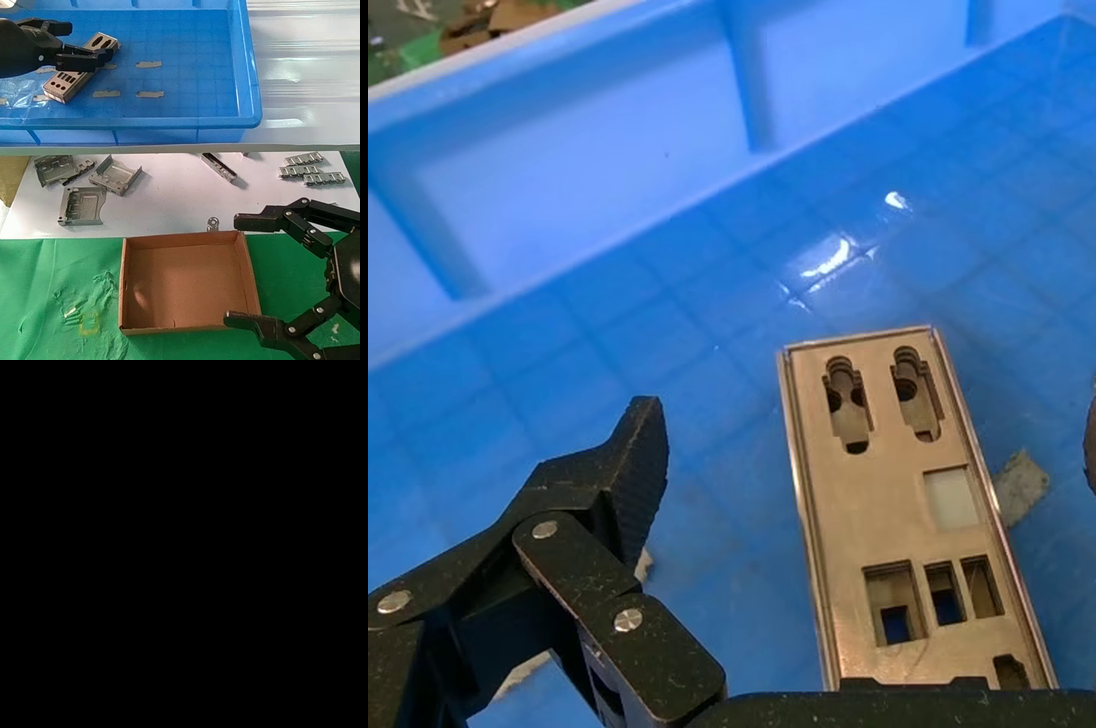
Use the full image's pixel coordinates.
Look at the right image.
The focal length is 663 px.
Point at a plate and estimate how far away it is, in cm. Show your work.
Location: (896, 501)
Edges: (803, 532), (995, 504)
Span in the image = √((995 - 803)² + (532 - 504)²) = 194 px
True span ≈ 4.6 cm
Depth = focal length · true span / span in the image = 663 · 4.6 / 194 = 15.7 cm
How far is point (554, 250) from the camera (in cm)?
22.1
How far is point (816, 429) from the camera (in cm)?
16.8
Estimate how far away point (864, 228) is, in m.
0.238
